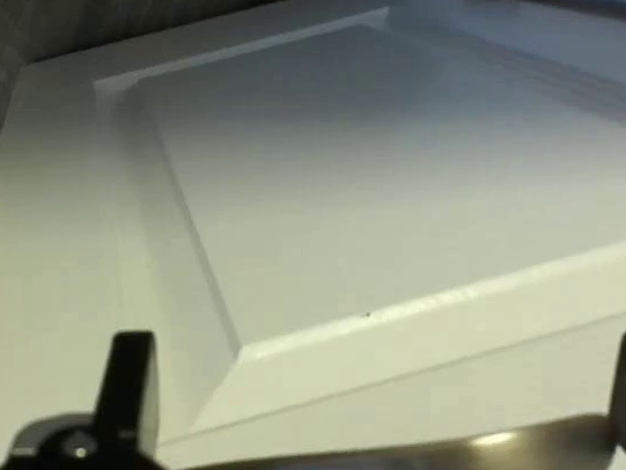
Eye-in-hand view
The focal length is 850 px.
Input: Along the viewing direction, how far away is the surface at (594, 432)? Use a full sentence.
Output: In this image, the depth of the surface at (594, 432) is roughly 17.2 cm.
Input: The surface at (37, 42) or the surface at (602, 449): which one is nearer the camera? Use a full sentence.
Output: The surface at (37, 42) and the surface at (602, 449) differ in depth, and the closer of them is the surface at (602, 449).
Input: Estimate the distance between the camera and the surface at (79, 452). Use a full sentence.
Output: From the viewpoint of this photo, the surface at (79, 452) is 10.9 cm away.
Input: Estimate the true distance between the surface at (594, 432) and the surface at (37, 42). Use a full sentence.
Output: In the real scene, the surface at (594, 432) and the surface at (37, 42) are separated by 95.3 cm, point to point.
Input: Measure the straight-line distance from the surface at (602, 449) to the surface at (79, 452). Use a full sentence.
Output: The surface at (79, 452) lies at a distance from the surface at (602, 449) of about 11.0 cm.
